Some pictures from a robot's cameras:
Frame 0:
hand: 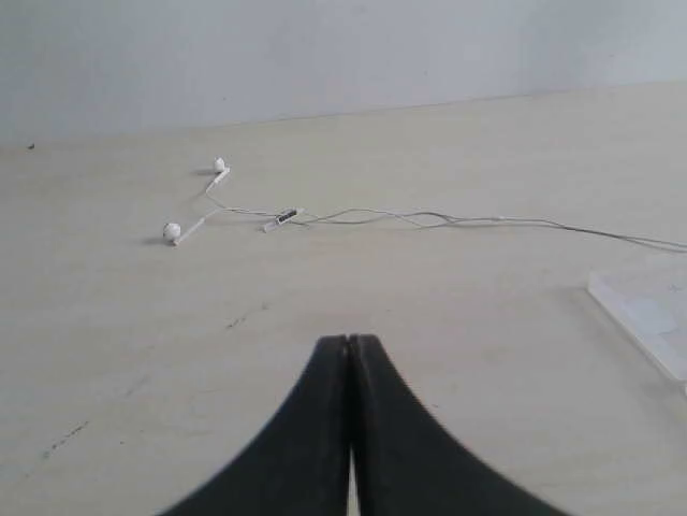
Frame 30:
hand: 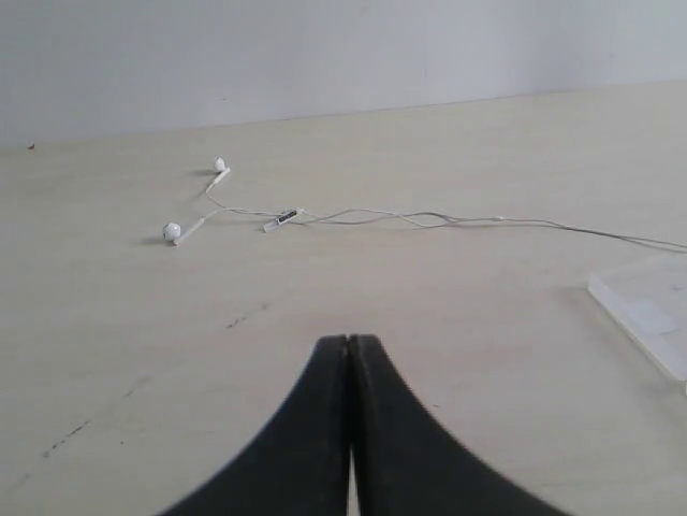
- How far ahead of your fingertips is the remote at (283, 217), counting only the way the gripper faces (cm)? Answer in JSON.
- {"estimate_cm": 35.9}
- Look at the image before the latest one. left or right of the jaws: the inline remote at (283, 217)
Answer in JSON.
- {"estimate": "left"}
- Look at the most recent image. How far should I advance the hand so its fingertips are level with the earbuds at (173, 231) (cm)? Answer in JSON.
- {"estimate_cm": 33.2}
